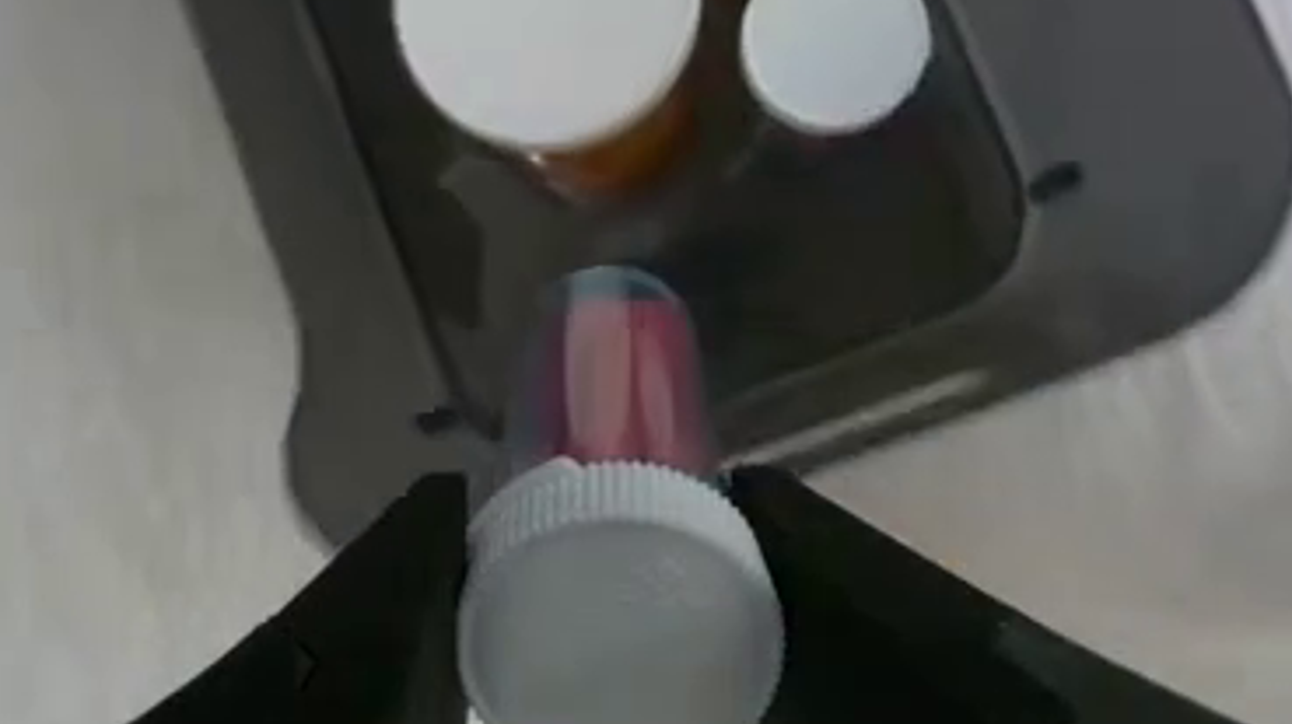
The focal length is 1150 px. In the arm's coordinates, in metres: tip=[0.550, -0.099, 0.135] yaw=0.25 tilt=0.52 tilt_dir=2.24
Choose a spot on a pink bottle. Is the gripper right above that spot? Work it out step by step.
Pink bottle: at (614, 599)
Where the gripper would land: (623, 531)
Error right in the image: about 0.003 m
Error up in the image: about -0.004 m
Image right, in the arm's axes = (cos(yaw), sin(yaw)) = (cos(0.25), sin(0.25)) = (0.969, 0.247)
Image up, in the arm's axes = (-sin(yaw), cos(yaw)) = (-0.247, 0.969)
Move = error right * image right + error up * image up = 0.003 * (0.969, 0.247) + (-0.004) * (-0.247, 0.969) = (0.004, -0.003) m
Target = tip + move = (0.550, -0.099) + (0.004, -0.003) = (0.554, -0.102) m
Length of the move = sqrt(0.004^2 + (-0.003)^2) = 0.005 m
Lined up (within 0.02 m)? 0.005 < 0.02, so yes
